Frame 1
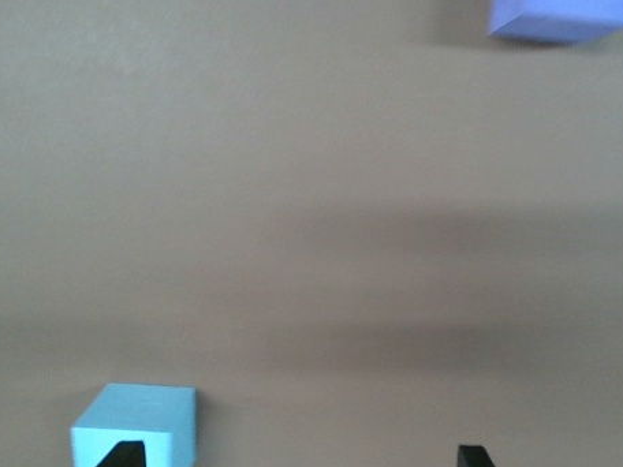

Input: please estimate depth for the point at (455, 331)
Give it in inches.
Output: 14 in.
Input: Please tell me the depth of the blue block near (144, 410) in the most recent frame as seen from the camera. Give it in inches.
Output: 14 in.
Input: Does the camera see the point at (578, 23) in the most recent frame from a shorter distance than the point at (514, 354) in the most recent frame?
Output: Yes.
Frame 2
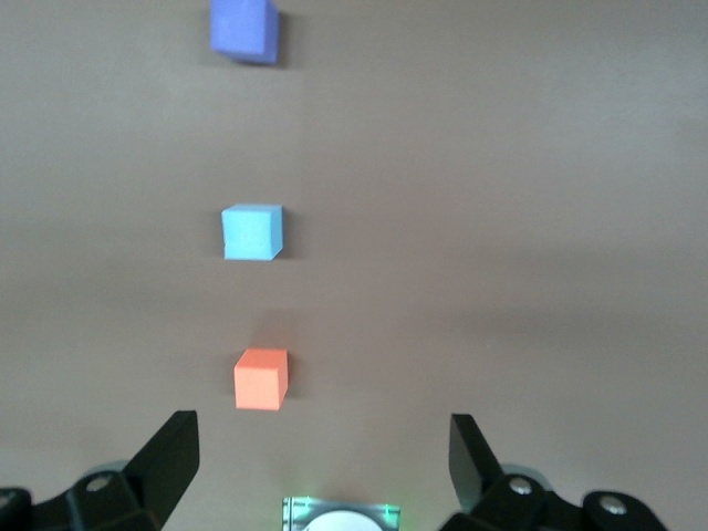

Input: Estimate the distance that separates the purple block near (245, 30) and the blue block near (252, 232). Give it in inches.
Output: 9 in.
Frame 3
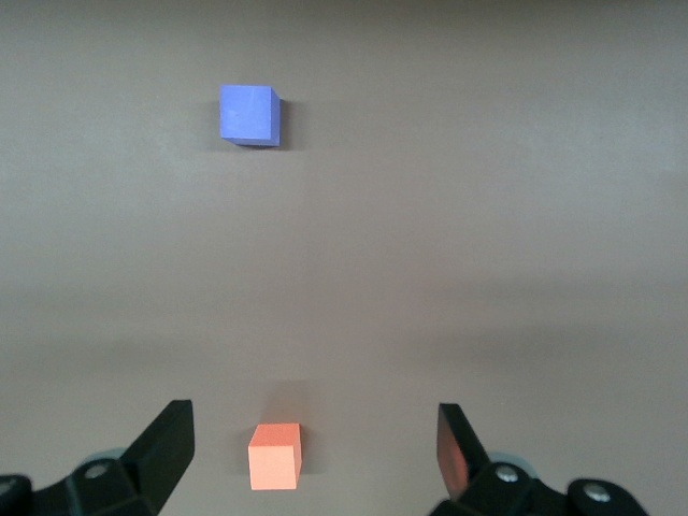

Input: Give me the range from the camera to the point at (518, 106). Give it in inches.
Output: 21 in.
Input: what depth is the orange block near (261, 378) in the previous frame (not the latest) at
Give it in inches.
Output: 23 in.
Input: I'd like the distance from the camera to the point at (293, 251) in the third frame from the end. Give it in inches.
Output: 14 in.
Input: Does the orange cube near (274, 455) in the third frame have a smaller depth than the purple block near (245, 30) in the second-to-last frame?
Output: No.
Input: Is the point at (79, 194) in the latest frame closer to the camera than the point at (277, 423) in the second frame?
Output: Yes.
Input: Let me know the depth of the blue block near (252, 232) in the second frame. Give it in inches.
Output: 21 in.
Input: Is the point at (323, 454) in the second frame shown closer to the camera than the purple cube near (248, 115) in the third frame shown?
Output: No.
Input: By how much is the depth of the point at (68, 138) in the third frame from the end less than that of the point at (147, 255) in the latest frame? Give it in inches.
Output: 9 in.
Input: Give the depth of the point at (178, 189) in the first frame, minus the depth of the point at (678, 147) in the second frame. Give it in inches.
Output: -7 in.
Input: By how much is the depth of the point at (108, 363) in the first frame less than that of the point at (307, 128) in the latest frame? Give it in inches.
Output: 6 in.
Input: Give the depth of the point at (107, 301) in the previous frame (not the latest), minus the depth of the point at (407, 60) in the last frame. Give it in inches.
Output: 4 in.
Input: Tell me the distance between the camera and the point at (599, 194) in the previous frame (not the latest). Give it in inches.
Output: 22 in.
